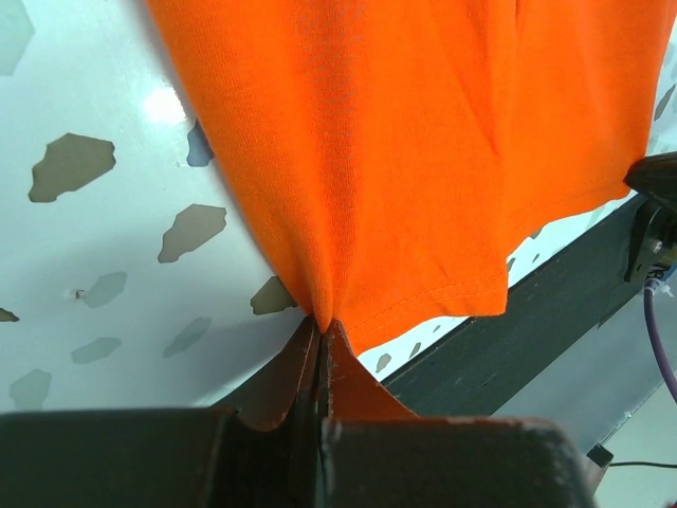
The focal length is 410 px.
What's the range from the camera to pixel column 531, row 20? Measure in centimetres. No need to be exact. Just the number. 14
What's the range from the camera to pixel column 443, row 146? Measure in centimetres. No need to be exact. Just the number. 14
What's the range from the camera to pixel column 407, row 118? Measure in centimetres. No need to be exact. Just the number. 13
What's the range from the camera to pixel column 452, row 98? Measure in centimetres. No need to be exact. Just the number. 13
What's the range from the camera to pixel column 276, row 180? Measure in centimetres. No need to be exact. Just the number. 11
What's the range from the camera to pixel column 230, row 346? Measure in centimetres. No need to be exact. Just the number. 13
